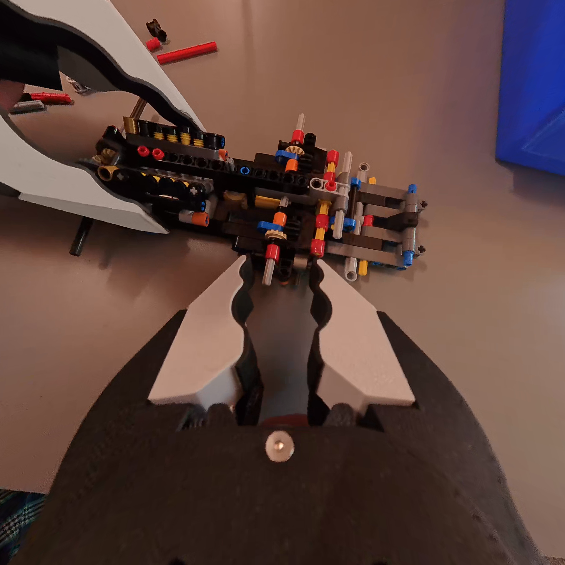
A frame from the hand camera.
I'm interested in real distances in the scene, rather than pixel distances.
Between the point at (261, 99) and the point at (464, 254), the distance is 19.0 cm.
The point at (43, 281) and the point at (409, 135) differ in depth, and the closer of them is the point at (43, 281).
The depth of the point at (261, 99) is 18.6 cm.
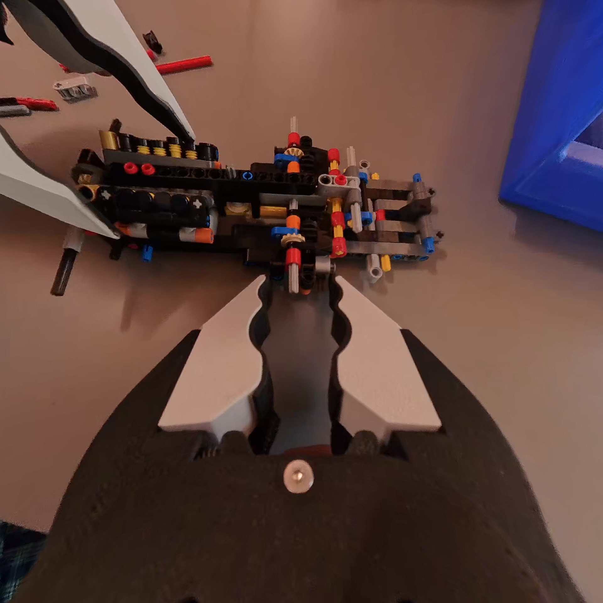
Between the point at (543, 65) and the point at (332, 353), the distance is 24.9 cm.
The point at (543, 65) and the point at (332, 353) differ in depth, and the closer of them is the point at (332, 353).
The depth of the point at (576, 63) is 13.6 cm.
